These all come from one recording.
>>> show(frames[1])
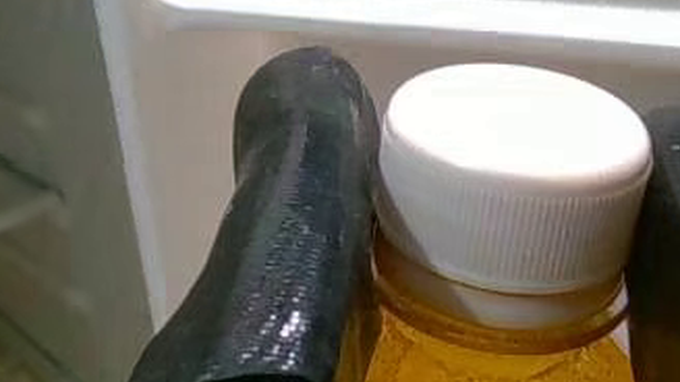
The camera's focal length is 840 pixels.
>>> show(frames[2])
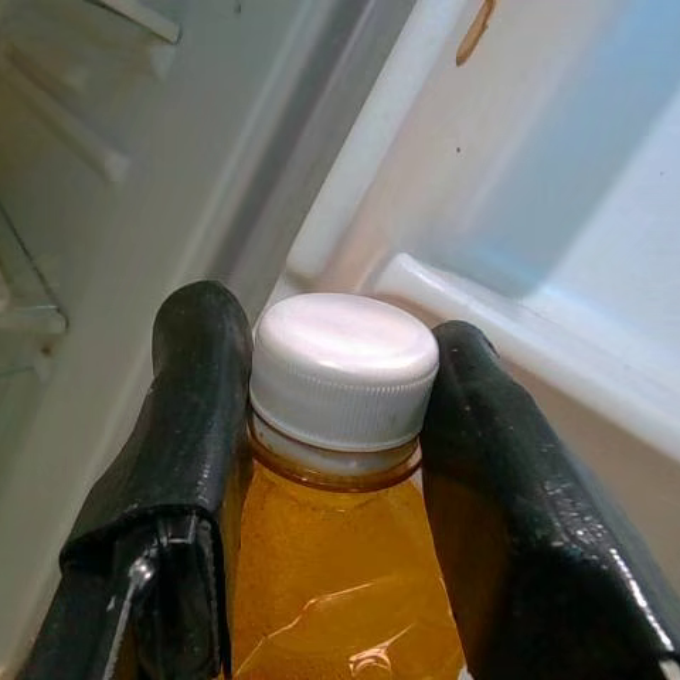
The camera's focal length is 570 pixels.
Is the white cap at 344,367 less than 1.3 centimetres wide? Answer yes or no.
no
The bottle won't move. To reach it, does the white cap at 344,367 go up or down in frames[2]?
down
